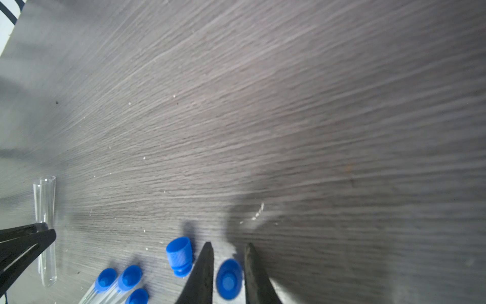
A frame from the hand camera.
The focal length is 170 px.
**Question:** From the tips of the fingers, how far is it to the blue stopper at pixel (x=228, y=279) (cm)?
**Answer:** 1.3 centimetres.

